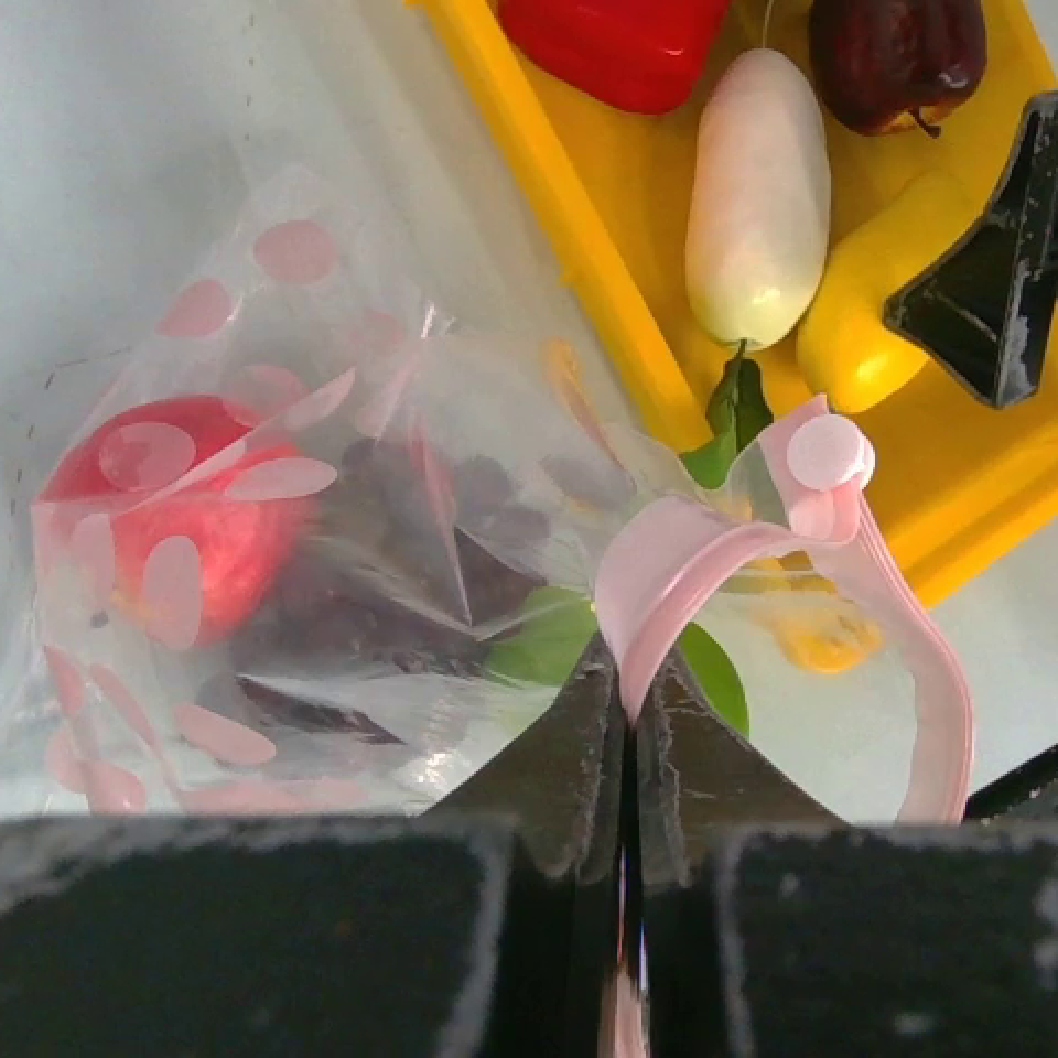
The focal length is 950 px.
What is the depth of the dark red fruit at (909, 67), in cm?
40.4
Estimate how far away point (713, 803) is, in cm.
8.2
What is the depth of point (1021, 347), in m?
0.317
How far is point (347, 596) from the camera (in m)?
0.321
